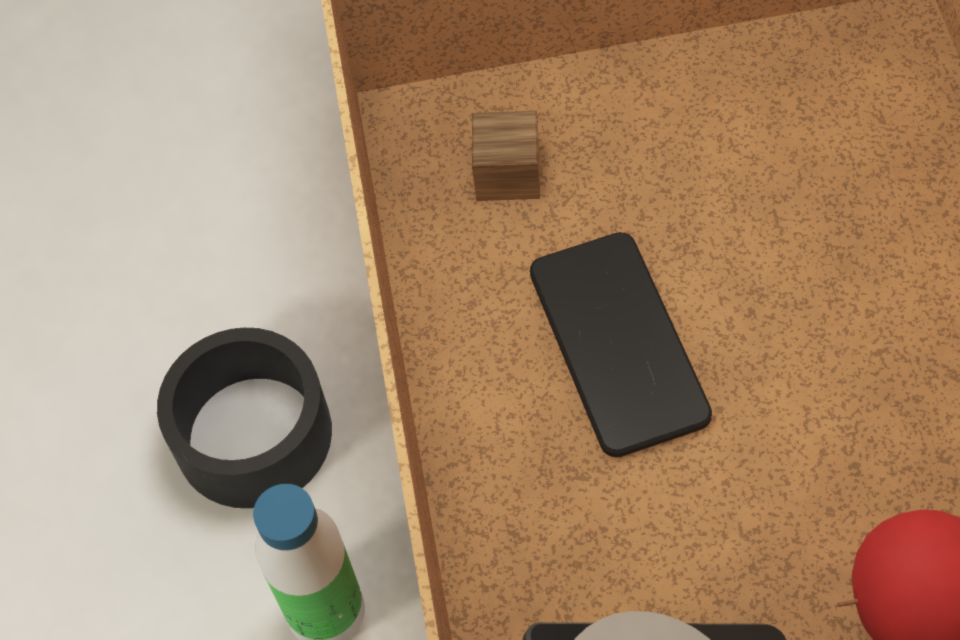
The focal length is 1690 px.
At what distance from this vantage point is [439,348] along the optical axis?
3.355 ft

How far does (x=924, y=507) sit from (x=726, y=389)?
13.1 cm

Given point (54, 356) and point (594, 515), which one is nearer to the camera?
point (594, 515)

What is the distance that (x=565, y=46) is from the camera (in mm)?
1118

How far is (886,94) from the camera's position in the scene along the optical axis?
109.2 centimetres

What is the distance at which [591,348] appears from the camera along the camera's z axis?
1006 mm

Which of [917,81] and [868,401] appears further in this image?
[917,81]

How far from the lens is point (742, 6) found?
3.656 ft

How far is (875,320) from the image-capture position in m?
1.012

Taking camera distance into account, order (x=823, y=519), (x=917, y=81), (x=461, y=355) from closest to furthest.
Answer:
1. (x=823, y=519)
2. (x=461, y=355)
3. (x=917, y=81)

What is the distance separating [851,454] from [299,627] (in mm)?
329

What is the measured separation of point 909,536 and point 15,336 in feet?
1.808

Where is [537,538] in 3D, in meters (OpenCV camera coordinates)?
(0.033, 0.124, 0.958)

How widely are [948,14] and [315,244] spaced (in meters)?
0.440

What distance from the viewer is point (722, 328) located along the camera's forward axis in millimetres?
1016

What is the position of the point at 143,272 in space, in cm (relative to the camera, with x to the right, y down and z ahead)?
(-21.3, -3.0, 106.7)

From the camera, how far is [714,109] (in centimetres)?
109.6
